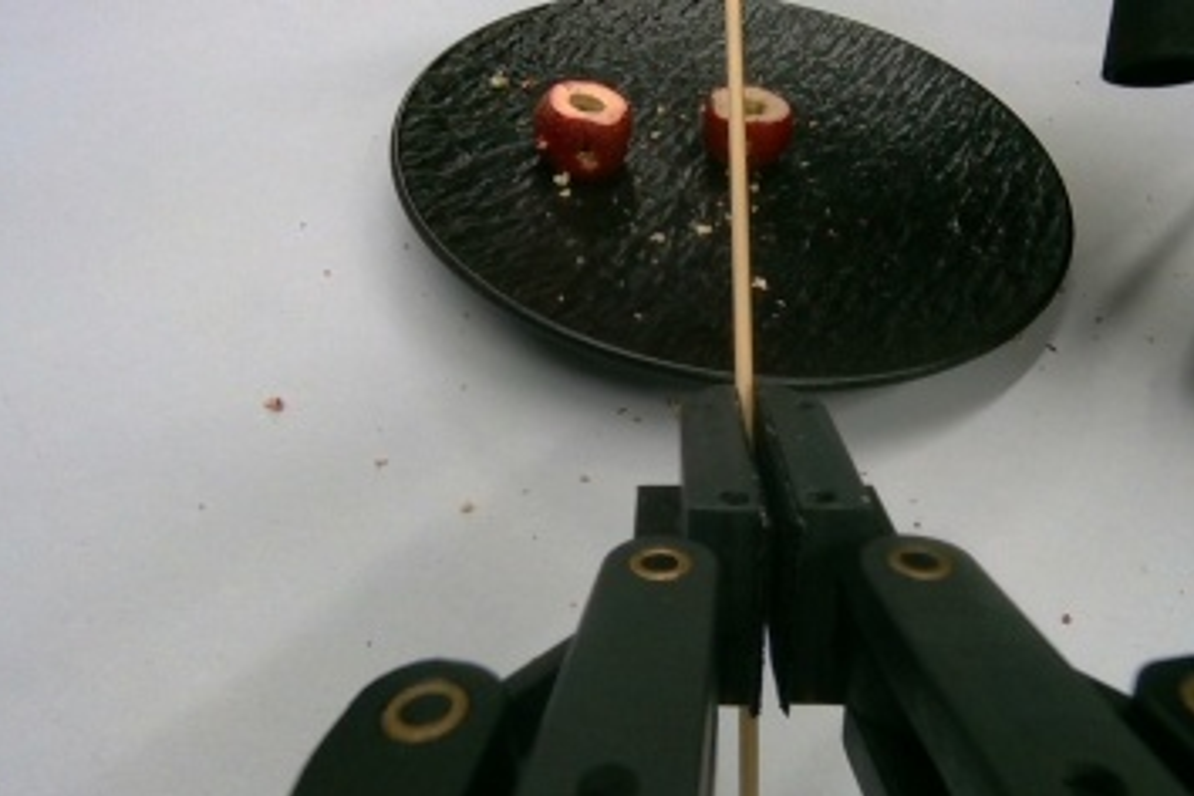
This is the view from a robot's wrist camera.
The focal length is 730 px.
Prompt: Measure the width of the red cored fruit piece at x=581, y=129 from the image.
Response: Around 28 millimeters

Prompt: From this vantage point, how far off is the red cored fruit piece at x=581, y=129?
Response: Around 214 millimeters

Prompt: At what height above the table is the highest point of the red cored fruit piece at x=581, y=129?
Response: Around 31 millimeters

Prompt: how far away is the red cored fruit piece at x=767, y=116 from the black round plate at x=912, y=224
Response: Around 57 millimeters

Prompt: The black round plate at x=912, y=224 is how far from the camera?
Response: Around 229 millimeters

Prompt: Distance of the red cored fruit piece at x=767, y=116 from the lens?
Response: Around 230 millimeters

